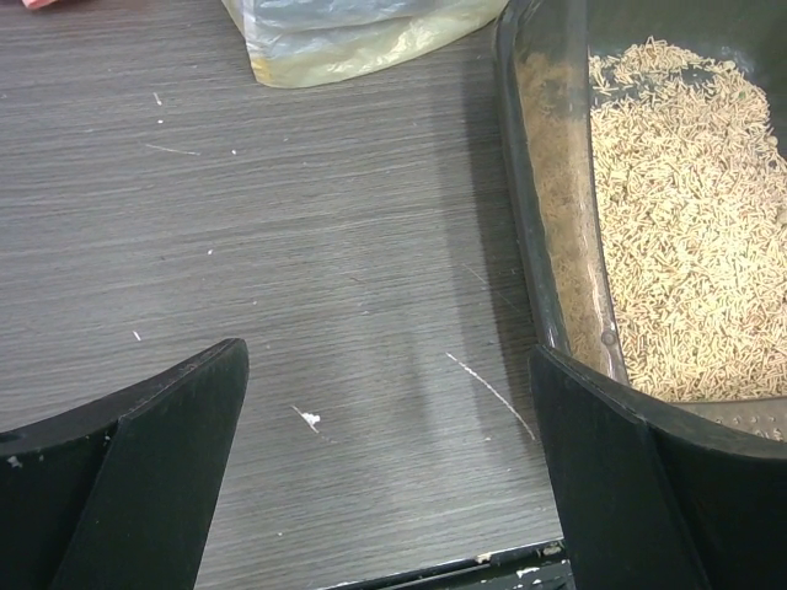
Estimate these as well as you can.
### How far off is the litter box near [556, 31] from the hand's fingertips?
22.3 cm

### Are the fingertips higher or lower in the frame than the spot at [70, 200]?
lower

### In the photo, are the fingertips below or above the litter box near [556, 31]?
below

